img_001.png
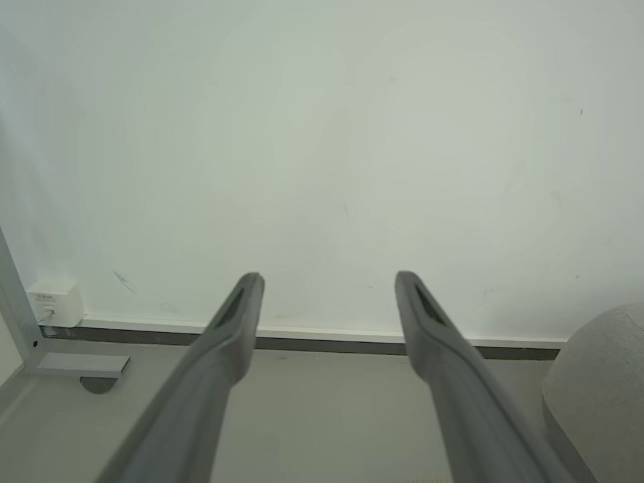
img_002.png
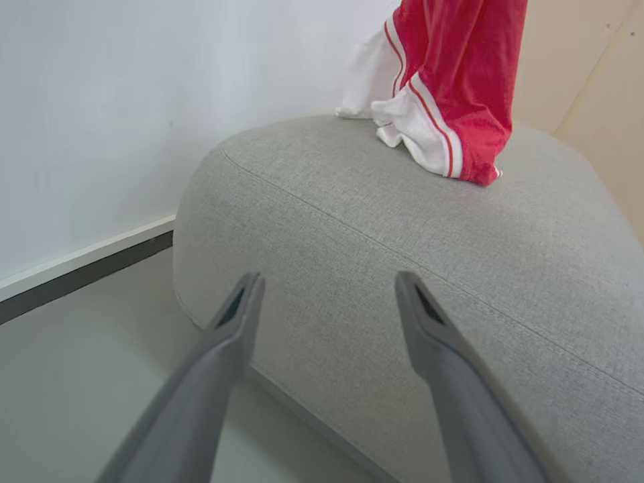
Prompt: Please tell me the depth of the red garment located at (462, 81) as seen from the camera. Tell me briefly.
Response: It's about 34.3 centimeters away.

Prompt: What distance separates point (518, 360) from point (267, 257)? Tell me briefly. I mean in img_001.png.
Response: It's about 69.9 centimeters.

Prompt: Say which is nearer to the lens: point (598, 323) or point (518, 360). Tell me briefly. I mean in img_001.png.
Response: Point (598, 323) is closer.

